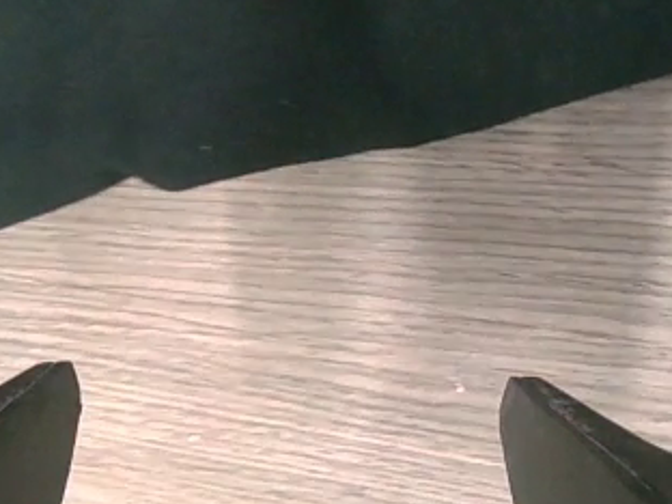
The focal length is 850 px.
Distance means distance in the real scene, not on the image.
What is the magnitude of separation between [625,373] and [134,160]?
0.402ft

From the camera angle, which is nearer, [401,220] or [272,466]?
[401,220]

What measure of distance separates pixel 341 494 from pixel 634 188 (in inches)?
4.14

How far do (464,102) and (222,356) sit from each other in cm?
8.9

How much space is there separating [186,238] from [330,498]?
0.253 ft

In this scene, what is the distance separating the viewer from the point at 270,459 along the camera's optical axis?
22.0 cm

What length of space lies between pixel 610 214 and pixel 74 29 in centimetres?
12.7

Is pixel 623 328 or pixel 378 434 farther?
pixel 378 434

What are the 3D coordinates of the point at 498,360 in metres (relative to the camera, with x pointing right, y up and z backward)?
(0.037, -0.025, -0.191)

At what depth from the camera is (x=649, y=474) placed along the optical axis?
0.314 ft

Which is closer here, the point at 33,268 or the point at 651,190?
the point at 651,190

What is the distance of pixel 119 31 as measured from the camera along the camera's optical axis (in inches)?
7.63

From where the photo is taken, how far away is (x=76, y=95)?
0.202 m

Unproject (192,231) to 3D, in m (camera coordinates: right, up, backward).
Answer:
(-0.035, 0.005, -0.206)

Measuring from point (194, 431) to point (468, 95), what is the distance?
0.379 ft

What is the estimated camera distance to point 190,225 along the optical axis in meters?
0.206

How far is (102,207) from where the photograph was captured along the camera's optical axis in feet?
0.697

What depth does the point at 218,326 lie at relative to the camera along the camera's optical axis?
0.212 metres

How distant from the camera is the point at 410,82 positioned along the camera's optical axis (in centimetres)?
17.5

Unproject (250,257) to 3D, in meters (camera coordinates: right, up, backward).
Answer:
(-0.021, -0.001, -0.203)

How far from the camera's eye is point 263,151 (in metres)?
0.191
